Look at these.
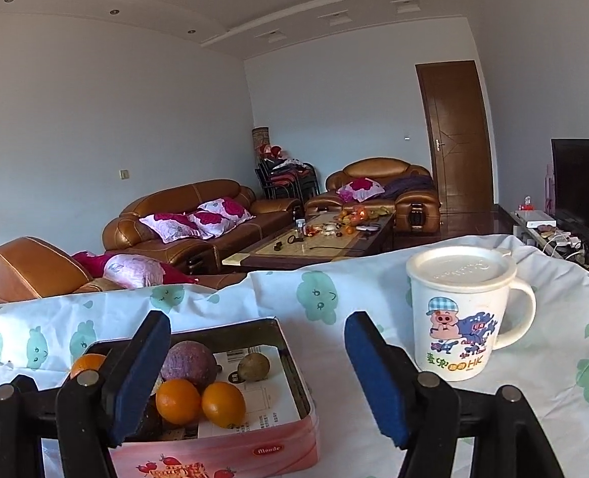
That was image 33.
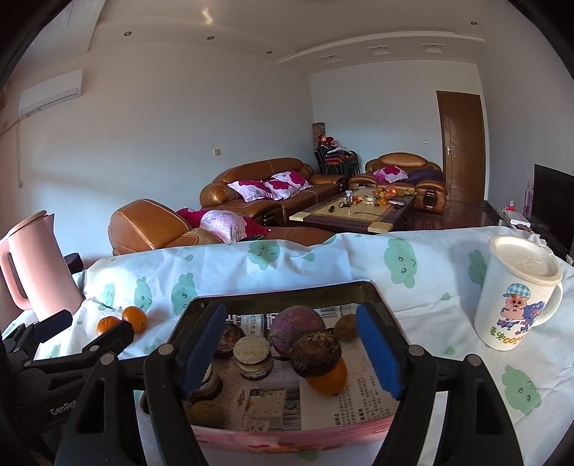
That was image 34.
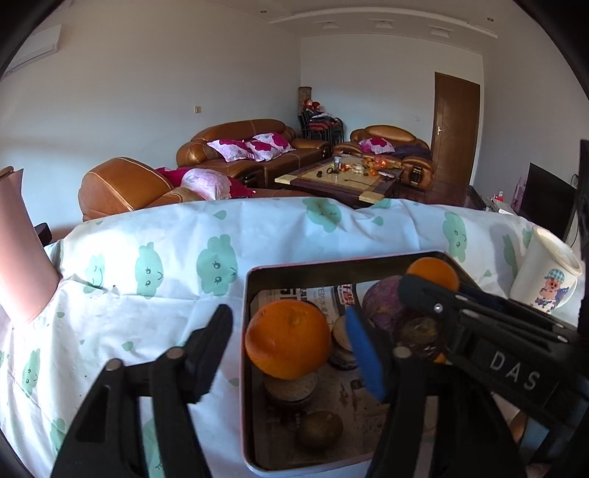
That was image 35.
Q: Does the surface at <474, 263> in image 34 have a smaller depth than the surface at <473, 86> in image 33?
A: yes
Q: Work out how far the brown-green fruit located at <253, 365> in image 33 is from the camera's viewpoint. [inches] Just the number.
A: 10.3
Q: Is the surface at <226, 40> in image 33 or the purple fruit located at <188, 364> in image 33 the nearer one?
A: purple fruit located at <188, 364> in image 33
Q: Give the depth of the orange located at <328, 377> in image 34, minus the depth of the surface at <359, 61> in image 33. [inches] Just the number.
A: -146.6
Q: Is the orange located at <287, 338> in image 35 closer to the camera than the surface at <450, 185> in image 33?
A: yes
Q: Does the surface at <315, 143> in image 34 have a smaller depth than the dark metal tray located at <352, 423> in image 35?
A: no
